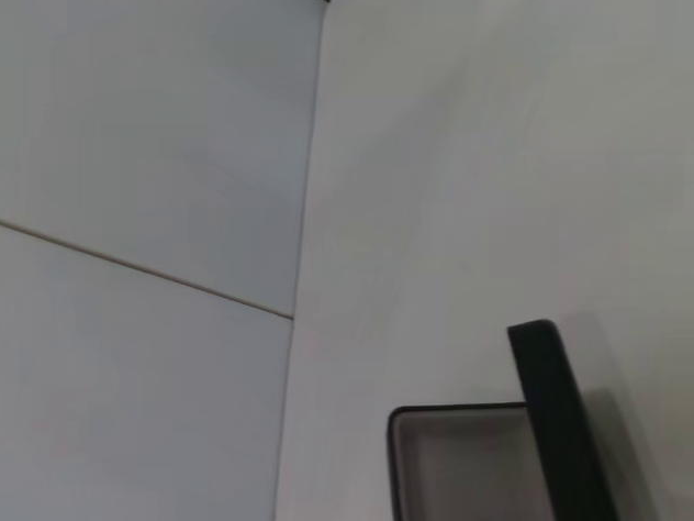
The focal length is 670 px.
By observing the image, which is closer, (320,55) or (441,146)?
(441,146)

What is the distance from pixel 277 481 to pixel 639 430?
0.284m

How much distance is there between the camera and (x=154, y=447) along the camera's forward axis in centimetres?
42.3

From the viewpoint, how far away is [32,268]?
1.384ft

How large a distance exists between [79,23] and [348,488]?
15.63 inches

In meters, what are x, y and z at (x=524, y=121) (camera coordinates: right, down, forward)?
(0.097, -0.076, 0.371)

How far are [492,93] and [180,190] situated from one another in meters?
0.243

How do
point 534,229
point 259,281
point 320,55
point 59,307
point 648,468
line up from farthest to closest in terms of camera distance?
point 320,55 > point 259,281 > point 59,307 > point 534,229 > point 648,468

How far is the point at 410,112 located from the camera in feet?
1.617

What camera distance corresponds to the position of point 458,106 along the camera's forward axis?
1.433 feet

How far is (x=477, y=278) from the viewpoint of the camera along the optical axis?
361 millimetres

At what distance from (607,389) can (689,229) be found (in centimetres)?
7.0

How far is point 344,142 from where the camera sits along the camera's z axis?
58.2 centimetres

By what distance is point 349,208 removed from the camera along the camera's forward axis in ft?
1.725

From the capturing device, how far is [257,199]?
0.555 m

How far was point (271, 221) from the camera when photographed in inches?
21.89

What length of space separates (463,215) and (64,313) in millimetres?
255

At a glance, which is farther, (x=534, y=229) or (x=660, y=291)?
(x=534, y=229)

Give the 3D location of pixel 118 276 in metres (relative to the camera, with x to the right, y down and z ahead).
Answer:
(-0.155, 0.011, 0.455)

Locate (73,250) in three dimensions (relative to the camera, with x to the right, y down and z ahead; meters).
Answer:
(-0.181, -0.007, 0.443)

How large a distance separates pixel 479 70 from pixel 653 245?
0.652ft

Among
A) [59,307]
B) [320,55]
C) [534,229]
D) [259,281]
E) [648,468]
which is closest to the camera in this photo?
[648,468]
